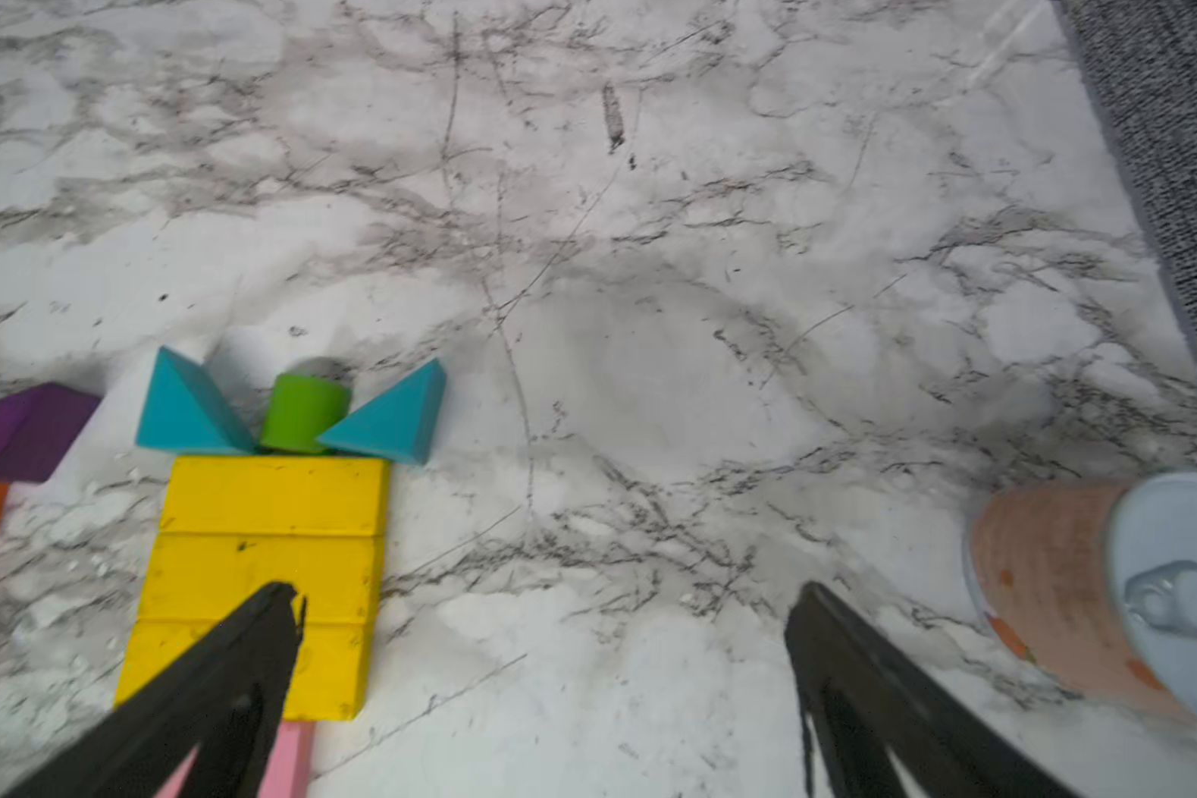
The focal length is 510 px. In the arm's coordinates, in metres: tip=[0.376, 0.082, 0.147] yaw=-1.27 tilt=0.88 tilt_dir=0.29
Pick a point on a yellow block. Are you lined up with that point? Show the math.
Yellow block: pixel (266, 566)
Spot straight below the gripper: (545, 594)
Offset right in the image ≈ -0.113 m
Offset up in the image ≈ 0.009 m
Image right, in the arm's axes = (cos(yaw), sin(yaw)) = (cos(-1.27), sin(-1.27)) = (0.296, -0.955)
Image up, in the arm's axes = (-sin(yaw), cos(yaw)) = (0.955, 0.296)
Move = offset right × image right + offset up × image up = -0.113 × (0.296, -0.955) + 0.009 × (0.955, 0.296) = (-0.025, 0.111) m
Target = tip + move = (0.376, 0.082) + (-0.025, 0.111) = (0.351, 0.193) m
Length of the move = √((-0.025)² + 0.111²) = 0.114 m
Lined up (within 0.02 m)? 0.114 ≥ 0.02, so no
